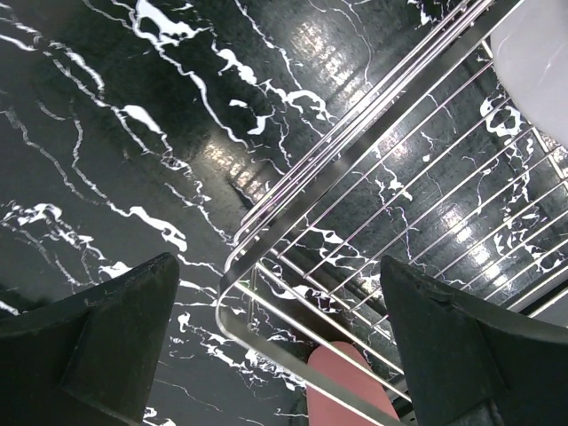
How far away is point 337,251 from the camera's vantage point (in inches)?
11.75

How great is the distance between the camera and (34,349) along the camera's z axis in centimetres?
6.1

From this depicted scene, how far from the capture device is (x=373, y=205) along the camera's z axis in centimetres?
28.2

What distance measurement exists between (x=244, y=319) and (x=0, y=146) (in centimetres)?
22.6

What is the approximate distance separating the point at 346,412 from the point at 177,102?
0.262 m

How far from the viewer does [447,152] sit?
0.876ft

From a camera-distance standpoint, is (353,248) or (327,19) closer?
(327,19)

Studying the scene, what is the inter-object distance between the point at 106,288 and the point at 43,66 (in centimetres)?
18.4

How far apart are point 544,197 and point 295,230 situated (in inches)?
8.76

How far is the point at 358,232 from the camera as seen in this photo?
292mm

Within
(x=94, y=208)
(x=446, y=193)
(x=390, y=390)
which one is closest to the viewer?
(x=94, y=208)

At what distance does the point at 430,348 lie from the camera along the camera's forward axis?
3.98 inches

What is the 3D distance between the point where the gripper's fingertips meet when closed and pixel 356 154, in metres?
0.057

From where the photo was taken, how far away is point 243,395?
1.199ft

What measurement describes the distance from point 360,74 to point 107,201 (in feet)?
0.660

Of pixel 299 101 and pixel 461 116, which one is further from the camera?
pixel 461 116

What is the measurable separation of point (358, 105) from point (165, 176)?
0.466 ft

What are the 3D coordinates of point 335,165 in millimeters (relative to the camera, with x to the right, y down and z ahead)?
(23, -23, 155)

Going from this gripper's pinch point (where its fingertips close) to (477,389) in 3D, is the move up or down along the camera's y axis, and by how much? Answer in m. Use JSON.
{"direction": "down", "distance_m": 0.020}

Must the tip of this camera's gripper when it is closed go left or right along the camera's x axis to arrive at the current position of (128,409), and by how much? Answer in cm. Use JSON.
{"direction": "left", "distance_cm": 4.4}

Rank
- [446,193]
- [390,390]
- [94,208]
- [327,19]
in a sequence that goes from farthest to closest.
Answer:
[390,390], [446,193], [94,208], [327,19]

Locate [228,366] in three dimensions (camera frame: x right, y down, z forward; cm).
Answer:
(-5.7, 15.0, 34.3)

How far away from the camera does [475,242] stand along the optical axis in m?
0.314

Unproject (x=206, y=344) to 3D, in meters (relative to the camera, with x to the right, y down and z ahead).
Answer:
(-0.075, 0.122, 0.326)

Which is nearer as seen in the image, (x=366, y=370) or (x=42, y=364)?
(x=42, y=364)

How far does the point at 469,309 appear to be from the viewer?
8.7cm

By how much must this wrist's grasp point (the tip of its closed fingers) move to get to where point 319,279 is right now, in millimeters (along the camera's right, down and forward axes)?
(32, 37, 159)
